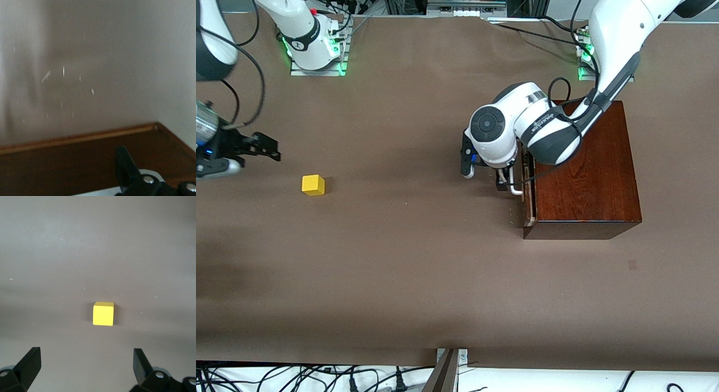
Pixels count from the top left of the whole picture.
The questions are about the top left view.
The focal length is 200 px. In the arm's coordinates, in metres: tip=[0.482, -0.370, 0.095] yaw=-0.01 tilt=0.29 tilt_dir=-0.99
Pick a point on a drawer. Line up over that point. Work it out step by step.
Drawer: at (73, 144)
Spot straight below the gripper: (48, 101)
Offset right in the picture ≈ 0.029 m
Offset up in the picture ≈ -0.056 m
Picture right, in the arm's axes = (cos(yaw), sin(yaw)) = (cos(-0.01), sin(-0.01)) = (1.000, -0.010)
Picture up, in the arm's axes = (-sin(yaw), cos(yaw)) = (0.010, 1.000)
Move = offset right × picture right + offset up × picture up = 0.029 × (1.000, -0.010) + (-0.056) × (0.010, 1.000) = (0.028, -0.056) m
New position = tip + move = (0.482, -0.370) + (0.028, -0.056) = (0.510, -0.426) m
Distance to move = √(0.028² + (-0.056)²) = 0.063 m
Lined up already (within 0.02 m)? 0.063 ≥ 0.02, so no
